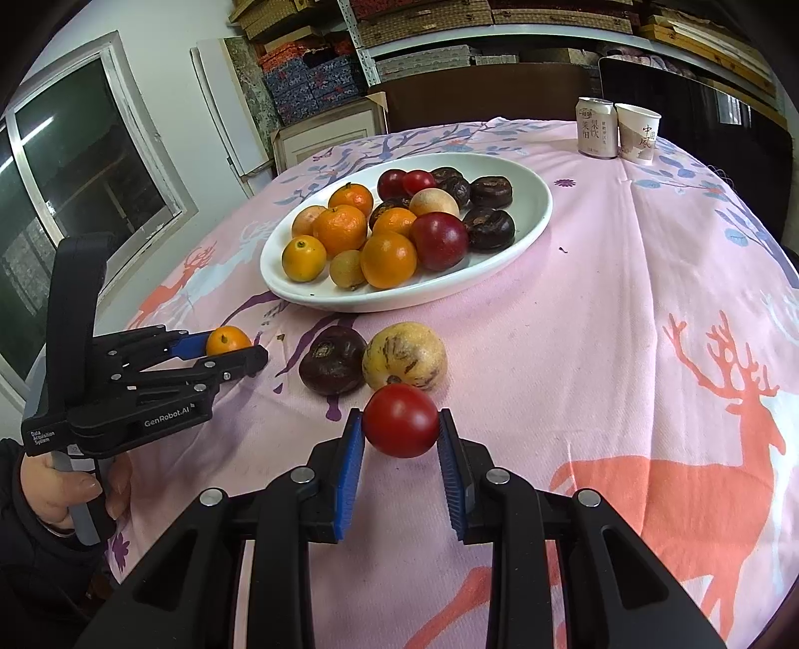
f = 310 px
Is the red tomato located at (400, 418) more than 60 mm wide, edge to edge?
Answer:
no
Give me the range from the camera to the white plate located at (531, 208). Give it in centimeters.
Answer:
21 cm
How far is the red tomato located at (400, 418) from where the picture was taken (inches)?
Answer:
4 in
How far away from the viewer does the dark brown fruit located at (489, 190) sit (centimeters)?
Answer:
24 cm
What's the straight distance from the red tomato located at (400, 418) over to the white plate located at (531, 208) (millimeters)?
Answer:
196 mm
